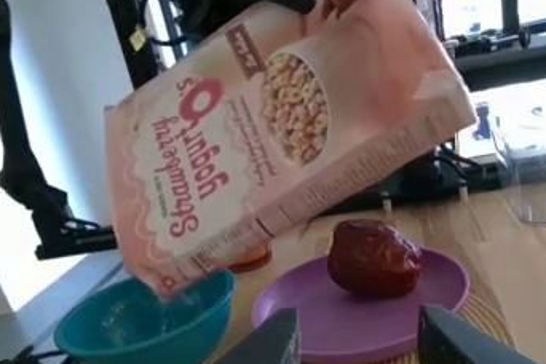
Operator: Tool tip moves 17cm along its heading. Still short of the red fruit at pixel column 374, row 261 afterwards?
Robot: Yep.
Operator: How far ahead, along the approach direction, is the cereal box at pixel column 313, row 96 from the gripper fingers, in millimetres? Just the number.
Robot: 284
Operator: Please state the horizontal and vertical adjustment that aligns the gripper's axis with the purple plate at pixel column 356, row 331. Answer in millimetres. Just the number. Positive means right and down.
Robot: 27, 174
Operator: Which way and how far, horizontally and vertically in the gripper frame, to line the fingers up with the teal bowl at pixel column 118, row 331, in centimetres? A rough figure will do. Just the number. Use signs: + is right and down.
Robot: -19, 19
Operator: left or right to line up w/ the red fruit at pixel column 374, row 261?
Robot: right
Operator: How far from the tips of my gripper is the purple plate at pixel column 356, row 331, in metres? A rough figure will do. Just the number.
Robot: 0.34
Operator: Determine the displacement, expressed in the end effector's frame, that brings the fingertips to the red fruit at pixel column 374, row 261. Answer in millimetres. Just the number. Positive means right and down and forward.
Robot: 43, 122, 329
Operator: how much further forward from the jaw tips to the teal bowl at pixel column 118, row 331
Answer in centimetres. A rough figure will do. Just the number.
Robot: 32
